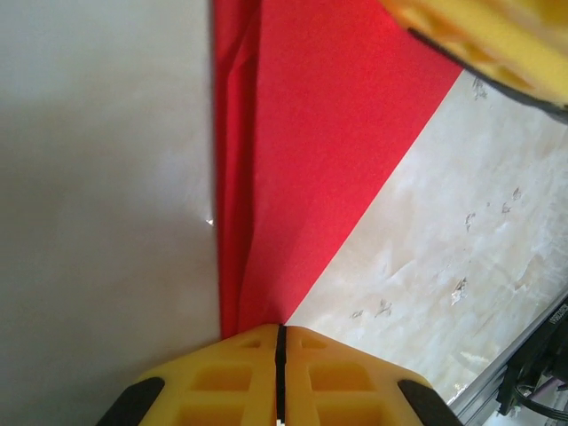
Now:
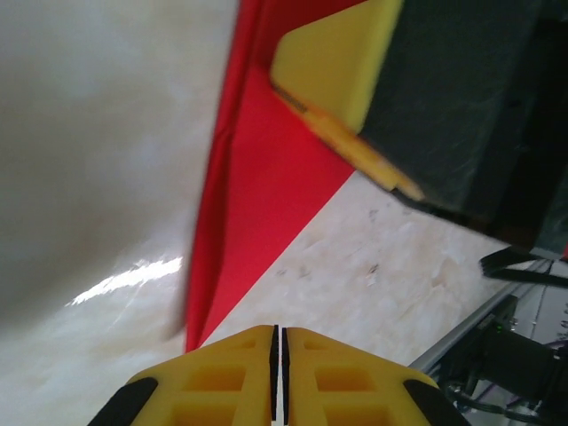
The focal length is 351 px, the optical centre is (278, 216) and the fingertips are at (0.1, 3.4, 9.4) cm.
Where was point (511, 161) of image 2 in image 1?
out of view
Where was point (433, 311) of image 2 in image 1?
[511, 315]
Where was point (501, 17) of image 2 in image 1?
out of view
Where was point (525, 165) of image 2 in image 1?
out of view
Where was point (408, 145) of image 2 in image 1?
out of view
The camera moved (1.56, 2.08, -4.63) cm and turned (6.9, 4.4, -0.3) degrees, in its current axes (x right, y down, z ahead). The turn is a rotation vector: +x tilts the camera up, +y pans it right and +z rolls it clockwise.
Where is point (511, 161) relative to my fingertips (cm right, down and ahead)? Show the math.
Same point in image 1: out of view, so can't triangulate
Depth ≈ 9.4 cm
Right of the camera = (x - centre x) × depth / focal length = (511 - 278) × 9.4 / 351 = 6.2 cm
Down from the camera = (y - centre y) × depth / focal length = (161 - 216) × 9.4 / 351 = -1.5 cm
From the fingertips = (right, down, depth) - fingertips = (6.2, -1.5, 9.4) - (0.1, 3.4, 9.4) = (6.1, -4.9, 0.0) cm
Is that point where the fingertips would close? no
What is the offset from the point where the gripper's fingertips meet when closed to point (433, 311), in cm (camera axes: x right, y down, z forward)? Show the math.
Same point in image 1: (511, 315)
Lens distortion: small
With the camera's turn undone = (511, 315) rotated by (-6.9, -4.4, 0.3) degrees = (482, 358)
Parallax in x = 482 - 433 = 49 px
Pixels from centre = 482 - 278 = 204 px
Depth = (focal length × move right - pixels from centre × move ahead) / parallax = (351 × 1.56 - 204 × (-4.63)) / 49 = (547.56 - (-944.52)) / 49 = 1492.08 / 49 = 30.5 cm
Right of the camera ≈ 13.6 cm
Down from the camera ≈ 8.3 cm
From the fingertips = (right, down, depth) - fingertips = (13.6, 8.3, 30.5) - (0.1, 3.4, 9.4) = (13.5, 4.9, 21.1) cm
Is that point where the fingertips would close? no
